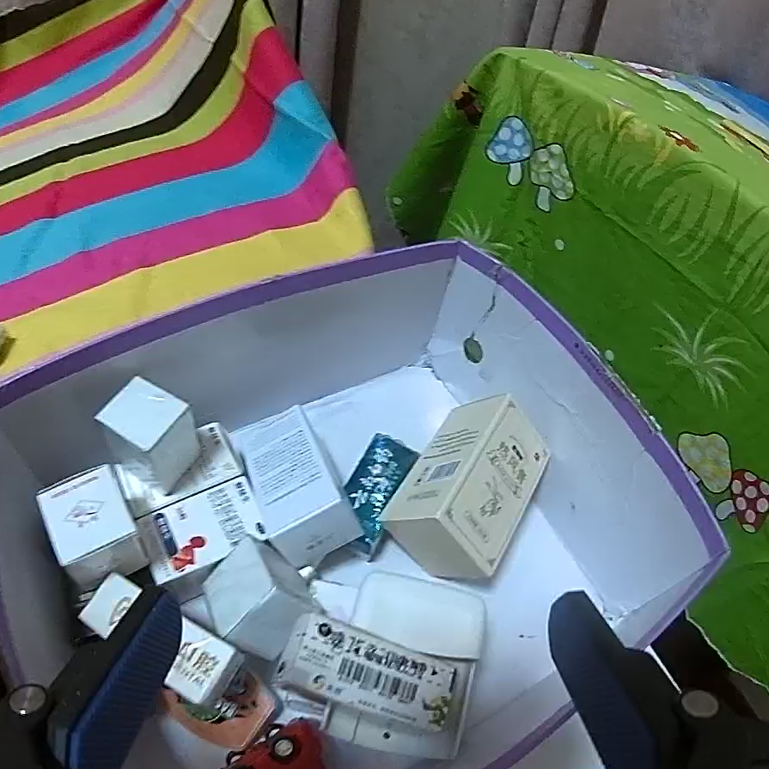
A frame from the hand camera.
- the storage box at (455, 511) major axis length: 104 millimeters.
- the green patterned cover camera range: 322 millimeters.
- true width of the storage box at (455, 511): 68 millimeters.
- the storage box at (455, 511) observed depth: 257 millimeters.
